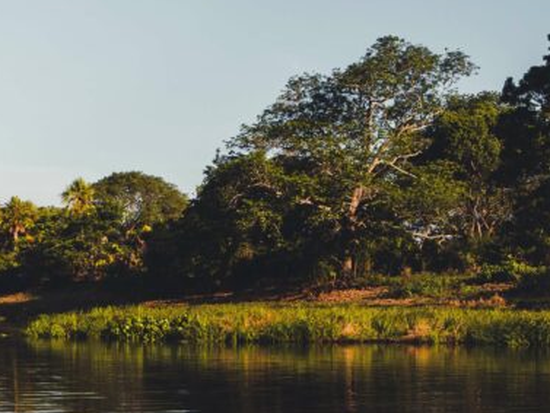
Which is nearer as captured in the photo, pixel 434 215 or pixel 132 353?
pixel 132 353

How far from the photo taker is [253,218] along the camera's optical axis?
70025 millimetres

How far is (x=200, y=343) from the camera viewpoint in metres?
51.5

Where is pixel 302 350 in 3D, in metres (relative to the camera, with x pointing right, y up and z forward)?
(1.02, -5.35, 46.09)

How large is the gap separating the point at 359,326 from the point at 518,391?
2142 cm

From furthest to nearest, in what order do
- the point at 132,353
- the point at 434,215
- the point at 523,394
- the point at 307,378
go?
1. the point at 434,215
2. the point at 132,353
3. the point at 307,378
4. the point at 523,394

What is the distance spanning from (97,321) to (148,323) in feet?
12.0

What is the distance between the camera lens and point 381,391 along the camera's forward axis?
98.9ft

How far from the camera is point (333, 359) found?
135 feet

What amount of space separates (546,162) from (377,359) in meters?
21.7

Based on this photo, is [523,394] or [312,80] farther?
[312,80]

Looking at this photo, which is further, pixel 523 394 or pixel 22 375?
pixel 22 375

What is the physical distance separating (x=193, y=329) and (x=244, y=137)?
76.3ft

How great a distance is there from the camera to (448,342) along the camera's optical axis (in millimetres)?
48107

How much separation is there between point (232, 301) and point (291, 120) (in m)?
11.7

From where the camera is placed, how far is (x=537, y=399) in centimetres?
2796

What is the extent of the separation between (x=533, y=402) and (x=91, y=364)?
18.0 meters

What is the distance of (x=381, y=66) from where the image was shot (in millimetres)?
75547

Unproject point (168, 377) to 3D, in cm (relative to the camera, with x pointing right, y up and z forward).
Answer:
(-305, -488, 3557)

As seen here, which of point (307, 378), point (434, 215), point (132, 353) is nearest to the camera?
point (307, 378)

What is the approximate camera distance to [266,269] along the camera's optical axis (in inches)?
3114

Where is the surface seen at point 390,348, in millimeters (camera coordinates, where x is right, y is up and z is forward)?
(4330, -5317, 46789)

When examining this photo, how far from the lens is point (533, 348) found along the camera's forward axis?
45300 millimetres
